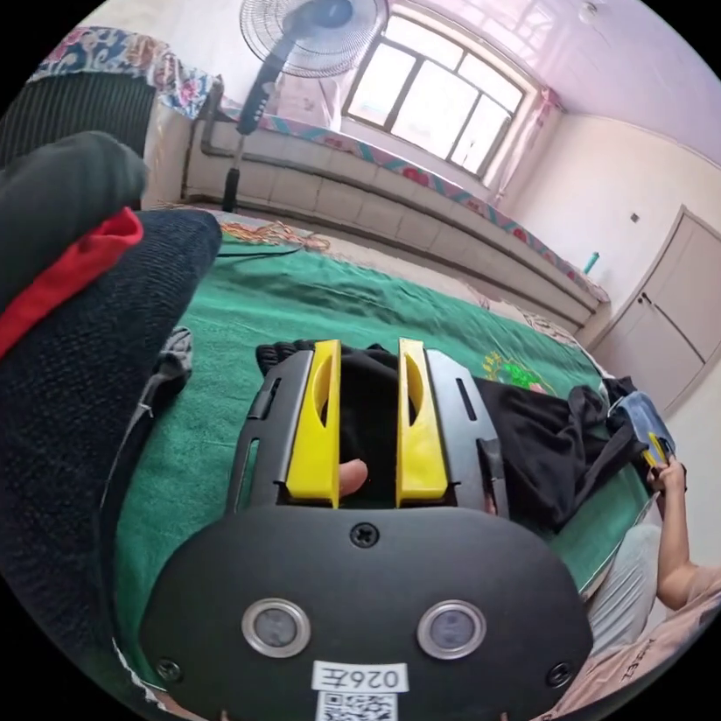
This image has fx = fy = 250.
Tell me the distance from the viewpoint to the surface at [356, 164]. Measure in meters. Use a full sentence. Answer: In camera coordinates, the surface at [356, 164] has a depth of 1.082 m.
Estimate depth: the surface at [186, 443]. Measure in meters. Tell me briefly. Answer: The surface at [186, 443] is at a depth of 0.251 m.
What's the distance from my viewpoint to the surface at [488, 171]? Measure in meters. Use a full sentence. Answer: The distance between the lens and the surface at [488, 171] is 3.053 m.
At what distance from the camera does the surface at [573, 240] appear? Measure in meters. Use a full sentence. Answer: The distance between the lens and the surface at [573, 240] is 2.372 m.
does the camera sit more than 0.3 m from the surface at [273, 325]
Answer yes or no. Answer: Yes.
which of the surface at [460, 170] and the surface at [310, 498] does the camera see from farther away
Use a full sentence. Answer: Of the surface at [460, 170] and the surface at [310, 498], the camera is farther from the surface at [460, 170].
